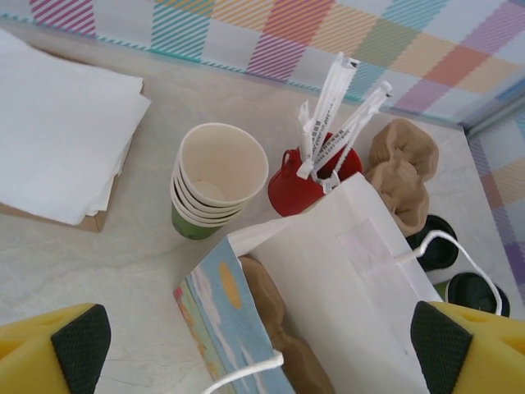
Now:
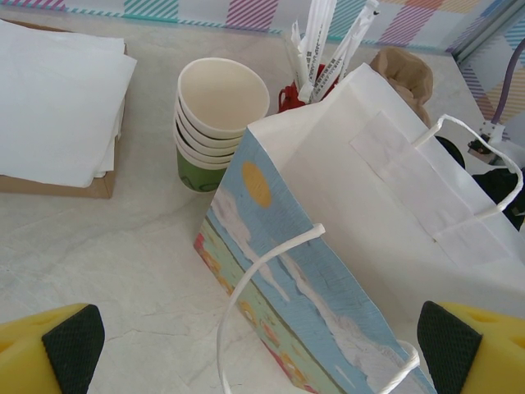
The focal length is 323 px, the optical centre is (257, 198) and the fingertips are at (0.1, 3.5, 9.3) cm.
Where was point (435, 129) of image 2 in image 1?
[417, 251]
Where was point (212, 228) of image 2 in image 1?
[190, 292]
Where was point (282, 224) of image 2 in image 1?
[247, 332]
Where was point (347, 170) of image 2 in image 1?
[331, 261]
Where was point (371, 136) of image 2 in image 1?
[357, 238]
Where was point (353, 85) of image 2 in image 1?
[346, 189]
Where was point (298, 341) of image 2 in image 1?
out of view
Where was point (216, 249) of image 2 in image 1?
[192, 309]
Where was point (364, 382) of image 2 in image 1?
out of view
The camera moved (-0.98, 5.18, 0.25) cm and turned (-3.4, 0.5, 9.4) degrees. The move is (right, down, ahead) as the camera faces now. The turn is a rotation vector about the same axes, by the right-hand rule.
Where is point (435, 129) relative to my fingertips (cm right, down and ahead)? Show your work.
Match in image 1: (417, 251)
Lens distortion: small
With the camera's turn undone = (417, 251) rotated by (3.4, -0.5, -9.4) degrees = (418, 205)
Shift in y = 205 - 129 = 76 px
Pixels from centre = 205 - 198 = 7 px
Depth = (focal length * move down - pixels from centre * move ahead) / shift = (323 * 5.18 - 7 * 0.25) / 76 = (1673.14 - 1.75) / 76 = 1671.39 / 76 = 22.0 cm
Right of the camera = (x - centre x) * depth / focal length = (435 - 257) * 22.0 / 323 = 12.1 cm
Down from the camera = (y - centre y) * depth / focal length = (129 - 198) * 22.0 / 323 = -4.7 cm
From the fingertips = (right, down, depth) - fingertips = (12.1, -4.7, 22.0) - (0.1, 3.5, 9.3) = (12.0, -8.2, 12.7) cm
Between the fingers? no
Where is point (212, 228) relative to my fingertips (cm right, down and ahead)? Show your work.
Match in image 1: (190, 292)
Lens distortion: small
With the camera's turn undone = (190, 292) rotated by (3.4, -0.5, -9.4) degrees = (203, 281)
Shift in y = 281 - 228 = 53 px
Pixels from centre = 281 - 198 = 83 px
Depth = (focal length * move down - pixels from centre * move ahead) / shift = (323 * 5.18 - 83 * 0.25) / 53 = (1673.14 - 20.75) / 53 = 1652.39 / 53 = 31.2 cm
Right of the camera = (x - centre x) * depth / focal length = (212 - 257) * 31.2 / 323 = -4.3 cm
Down from the camera = (y - centre y) * depth / focal length = (228 - 198) * 31.2 / 323 = 2.9 cm
From the fingertips = (right, down, depth) - fingertips = (-4.3, 2.9, 31.2) - (0.1, 3.5, 9.3) = (-4.4, -0.6, 21.9) cm
Between the fingers? no
